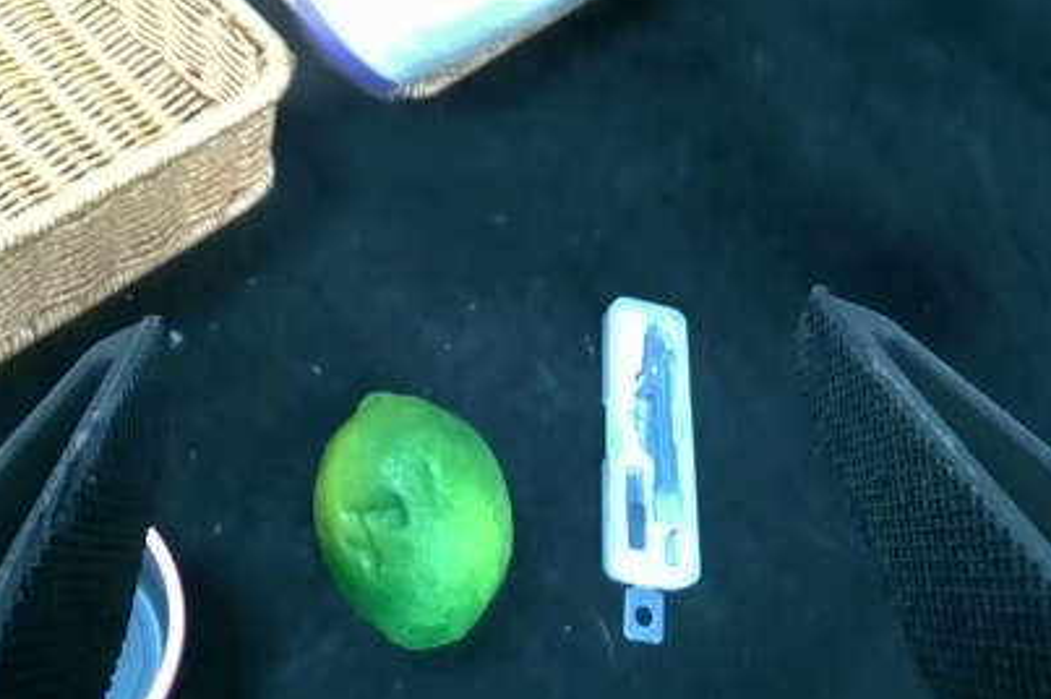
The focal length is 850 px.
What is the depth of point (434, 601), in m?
0.26
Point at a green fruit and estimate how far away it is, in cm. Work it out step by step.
Position in the image: (413, 491)
Opposite edges: (325, 462), (503, 581)
Span in pixels = √((503 - 325)² + (581 - 462)²) = 214 px
True span ≈ 6.8 cm
Depth = focal length × true span / span in pixels = 850 × 6.8 / 214 = 27.0 cm
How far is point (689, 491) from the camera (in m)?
0.34
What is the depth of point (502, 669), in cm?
30.2
